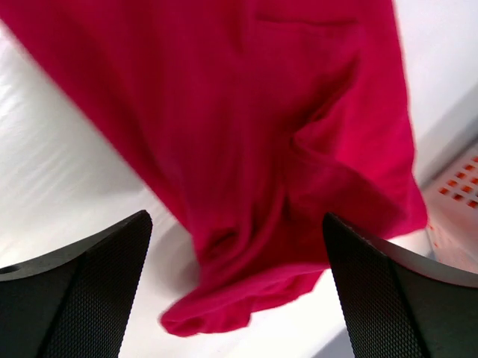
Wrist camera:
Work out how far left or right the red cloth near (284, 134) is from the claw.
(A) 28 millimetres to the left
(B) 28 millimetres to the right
B
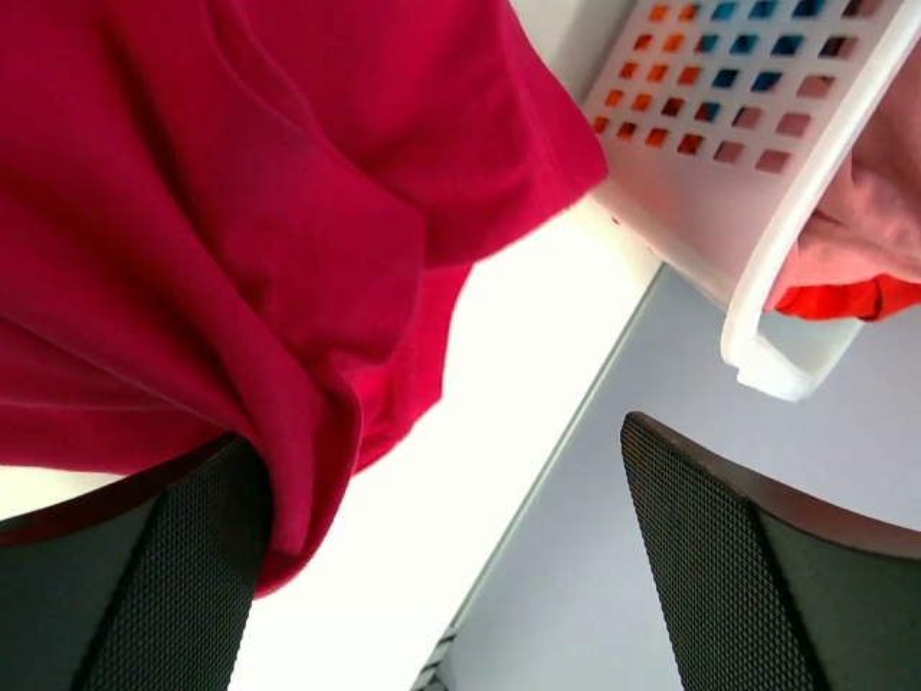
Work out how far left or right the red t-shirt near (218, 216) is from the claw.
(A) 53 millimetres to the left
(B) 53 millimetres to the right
A
